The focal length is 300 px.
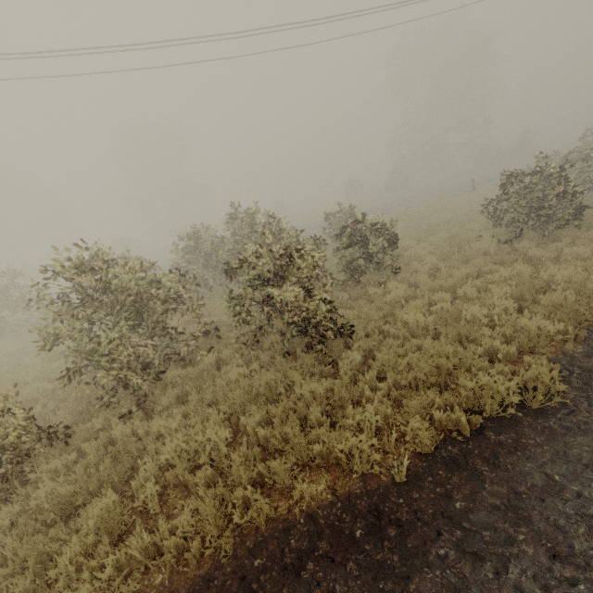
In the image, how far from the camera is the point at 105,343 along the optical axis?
5.82 meters

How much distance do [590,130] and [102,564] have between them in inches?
1176

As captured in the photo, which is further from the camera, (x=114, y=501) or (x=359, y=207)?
(x=359, y=207)

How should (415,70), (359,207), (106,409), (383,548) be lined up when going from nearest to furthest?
(383,548)
(106,409)
(359,207)
(415,70)

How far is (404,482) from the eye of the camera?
3963 mm

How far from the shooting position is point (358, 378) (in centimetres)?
616

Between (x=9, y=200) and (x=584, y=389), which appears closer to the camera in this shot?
(x=584, y=389)

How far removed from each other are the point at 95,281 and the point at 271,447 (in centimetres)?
495

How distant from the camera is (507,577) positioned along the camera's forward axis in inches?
114

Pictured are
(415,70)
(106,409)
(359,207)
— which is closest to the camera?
(106,409)

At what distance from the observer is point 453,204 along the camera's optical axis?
1945 cm

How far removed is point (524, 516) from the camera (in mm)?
3330

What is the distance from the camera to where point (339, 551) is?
342cm

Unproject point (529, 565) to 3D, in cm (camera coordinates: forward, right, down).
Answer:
(295, 232, 268)

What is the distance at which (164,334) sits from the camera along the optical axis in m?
7.59

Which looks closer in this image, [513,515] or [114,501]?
[513,515]

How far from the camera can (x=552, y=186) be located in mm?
9750

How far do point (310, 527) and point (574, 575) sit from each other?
2.64 meters

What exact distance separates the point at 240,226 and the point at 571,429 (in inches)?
410

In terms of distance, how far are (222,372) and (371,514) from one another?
14.5ft

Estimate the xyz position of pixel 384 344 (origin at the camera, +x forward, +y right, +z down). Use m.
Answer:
(6.72, 2.01, 1.08)
